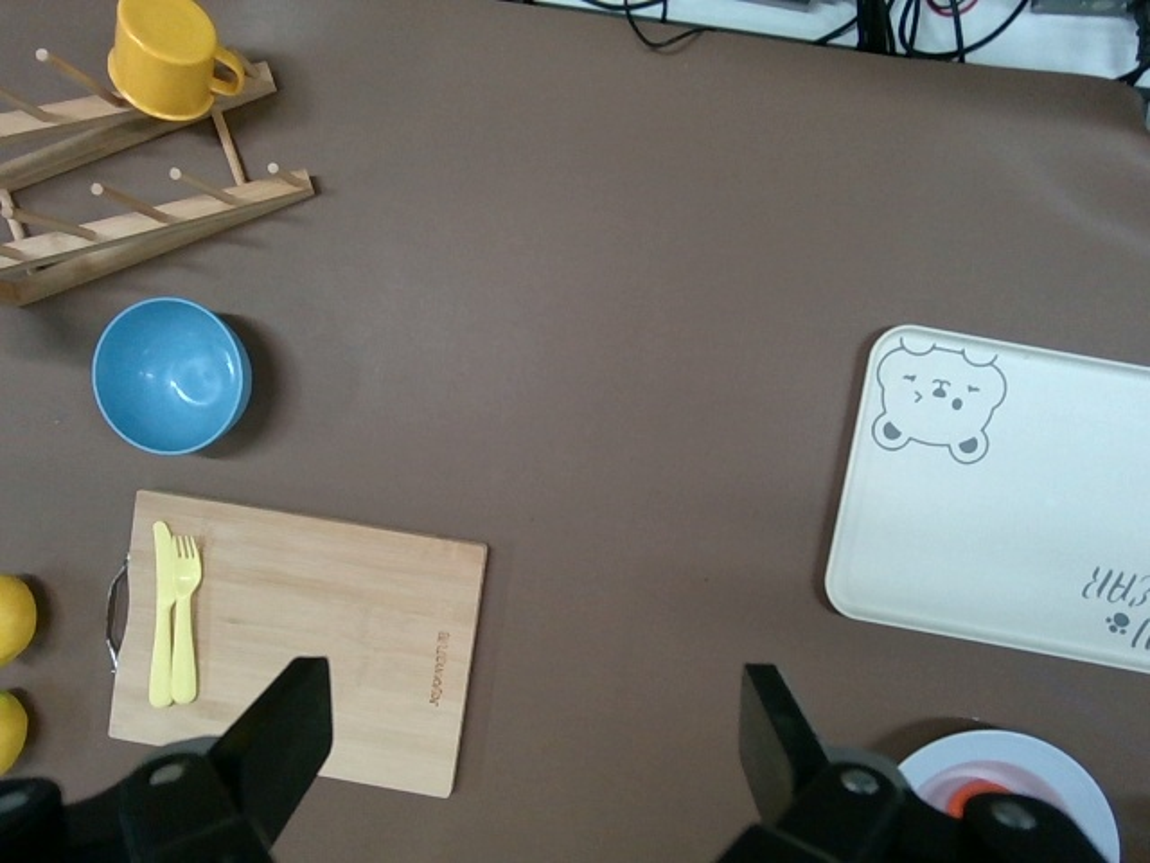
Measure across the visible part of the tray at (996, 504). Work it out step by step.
Physical size ≈ 26.5 cm
Edges: (984, 640), (1038, 349)
Apparent size = √((1038 − 984)² + (640 − 349)²) = 296 px
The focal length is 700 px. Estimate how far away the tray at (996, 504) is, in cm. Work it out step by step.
Distance = focal length × physical size / apparent size = 700 × 26.5 / 296 = 62.7 cm
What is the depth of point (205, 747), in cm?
11.7
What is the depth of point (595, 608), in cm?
64.0
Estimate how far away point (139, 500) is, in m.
0.64
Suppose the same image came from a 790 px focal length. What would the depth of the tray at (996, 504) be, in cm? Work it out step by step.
Distance = focal length × physical size / apparent size = 790 × 26.5 / 296 = 70.7 cm
